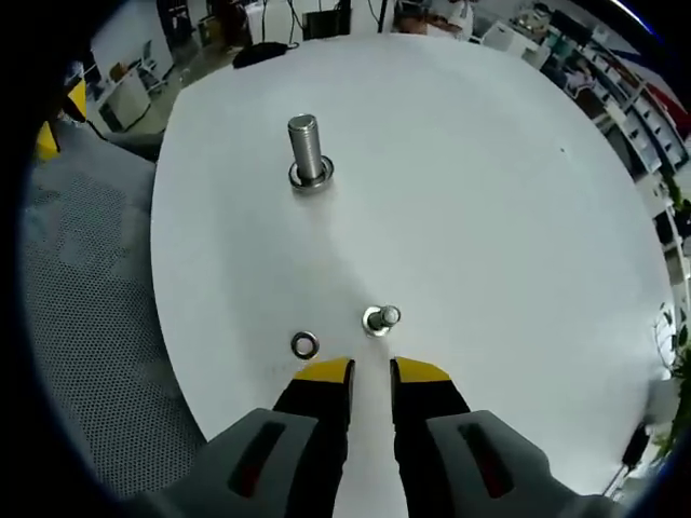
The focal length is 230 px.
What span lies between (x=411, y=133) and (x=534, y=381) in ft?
0.92

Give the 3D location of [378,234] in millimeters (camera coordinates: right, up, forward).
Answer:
(13, 20, 176)

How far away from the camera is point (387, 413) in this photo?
13.4 cm

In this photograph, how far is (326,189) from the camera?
0.19 metres

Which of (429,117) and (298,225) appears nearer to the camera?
(298,225)

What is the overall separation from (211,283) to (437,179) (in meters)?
0.22

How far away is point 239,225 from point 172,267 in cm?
8.0

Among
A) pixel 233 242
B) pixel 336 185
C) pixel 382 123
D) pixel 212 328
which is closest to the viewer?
pixel 212 328

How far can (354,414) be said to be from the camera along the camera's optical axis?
13.3cm

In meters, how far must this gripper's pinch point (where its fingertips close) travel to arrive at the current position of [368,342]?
0.02

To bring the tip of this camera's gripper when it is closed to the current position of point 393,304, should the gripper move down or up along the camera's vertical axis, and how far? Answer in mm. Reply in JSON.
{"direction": "up", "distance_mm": 24}

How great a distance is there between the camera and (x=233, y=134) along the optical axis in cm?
20.9

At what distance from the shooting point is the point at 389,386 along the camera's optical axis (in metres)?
0.14

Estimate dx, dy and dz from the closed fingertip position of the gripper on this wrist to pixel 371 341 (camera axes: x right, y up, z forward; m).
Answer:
(-0.004, -0.001, 0.023)

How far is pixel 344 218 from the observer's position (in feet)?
0.58

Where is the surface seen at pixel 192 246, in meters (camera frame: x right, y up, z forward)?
(-0.150, 0.012, 0.163)

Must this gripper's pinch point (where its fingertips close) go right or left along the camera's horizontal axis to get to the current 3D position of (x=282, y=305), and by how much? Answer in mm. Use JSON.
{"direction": "left", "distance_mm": 67}

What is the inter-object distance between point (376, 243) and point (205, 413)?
0.20 meters

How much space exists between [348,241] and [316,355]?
8.7cm

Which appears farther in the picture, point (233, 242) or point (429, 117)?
point (429, 117)

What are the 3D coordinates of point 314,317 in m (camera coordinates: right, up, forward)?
(-0.032, -0.040, 0.153)

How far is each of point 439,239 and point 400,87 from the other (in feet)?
0.78

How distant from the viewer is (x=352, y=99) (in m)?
0.23

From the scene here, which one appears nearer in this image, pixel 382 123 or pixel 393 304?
pixel 393 304

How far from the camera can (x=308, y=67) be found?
0.27 m

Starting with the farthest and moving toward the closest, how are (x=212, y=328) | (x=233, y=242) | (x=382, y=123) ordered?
(x=382, y=123) → (x=233, y=242) → (x=212, y=328)

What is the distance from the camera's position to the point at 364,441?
4.95 inches
